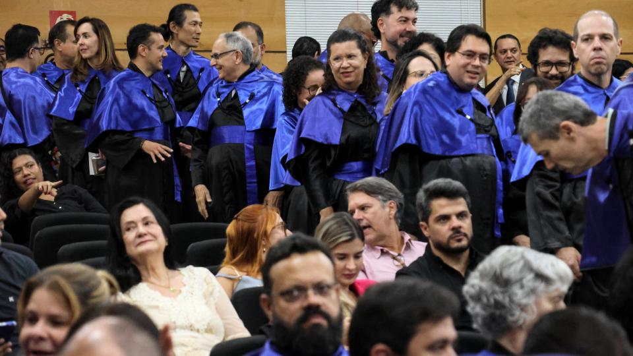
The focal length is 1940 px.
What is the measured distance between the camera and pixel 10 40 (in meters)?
13.9

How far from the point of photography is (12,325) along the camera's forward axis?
6544 millimetres

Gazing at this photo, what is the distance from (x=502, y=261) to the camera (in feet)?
19.0

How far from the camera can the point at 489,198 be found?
9.31 metres

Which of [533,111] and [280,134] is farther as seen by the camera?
[280,134]

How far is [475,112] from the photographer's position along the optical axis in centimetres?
954

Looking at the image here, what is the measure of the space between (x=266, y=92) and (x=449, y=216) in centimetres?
437

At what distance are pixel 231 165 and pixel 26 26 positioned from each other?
106 inches

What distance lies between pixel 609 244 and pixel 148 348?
447 cm

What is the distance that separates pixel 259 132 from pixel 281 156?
1.02 m

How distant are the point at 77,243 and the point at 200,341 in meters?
1.50

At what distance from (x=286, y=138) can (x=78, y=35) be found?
2.48 m

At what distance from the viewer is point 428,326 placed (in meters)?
4.66

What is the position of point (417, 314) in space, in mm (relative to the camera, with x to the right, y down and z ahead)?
(241, 328, 4642)

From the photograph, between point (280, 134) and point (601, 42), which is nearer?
point (601, 42)

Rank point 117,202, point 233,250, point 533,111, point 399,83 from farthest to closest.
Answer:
point 117,202 > point 399,83 > point 233,250 > point 533,111

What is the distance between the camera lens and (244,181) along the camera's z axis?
39.5ft

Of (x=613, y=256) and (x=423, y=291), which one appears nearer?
(x=423, y=291)

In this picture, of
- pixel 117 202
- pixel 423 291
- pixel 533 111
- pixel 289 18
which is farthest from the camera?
pixel 289 18

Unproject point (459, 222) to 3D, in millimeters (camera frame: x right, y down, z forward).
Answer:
(582, 182, 7909)

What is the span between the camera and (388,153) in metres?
9.48

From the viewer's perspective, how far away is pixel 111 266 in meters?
7.33

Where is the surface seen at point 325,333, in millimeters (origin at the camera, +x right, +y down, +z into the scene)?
(24, 423, 5288)
